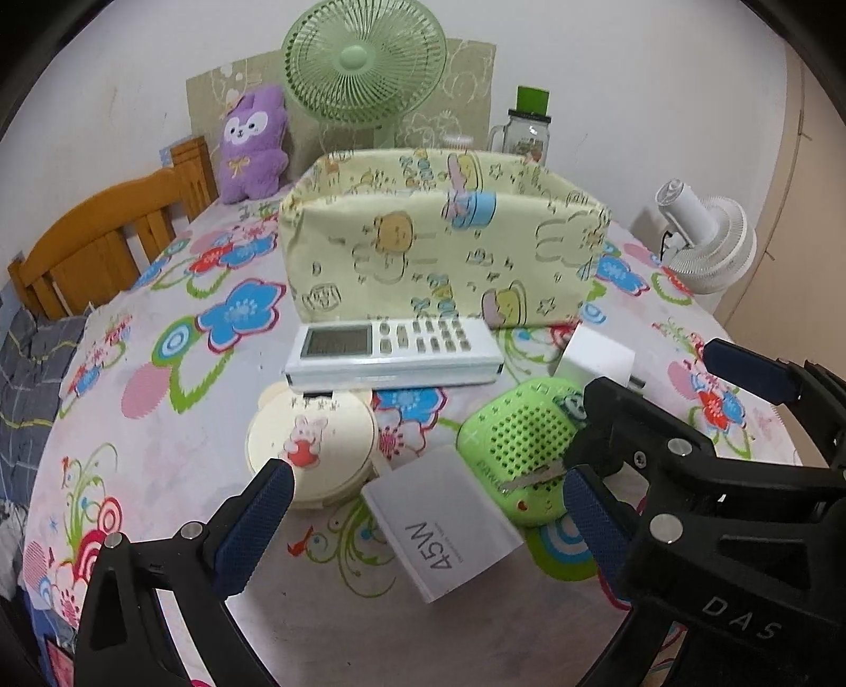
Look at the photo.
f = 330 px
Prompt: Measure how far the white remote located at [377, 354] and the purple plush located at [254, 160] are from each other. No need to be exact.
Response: Approximately 48 cm.

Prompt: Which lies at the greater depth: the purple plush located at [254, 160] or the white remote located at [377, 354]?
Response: The purple plush lies farther out.

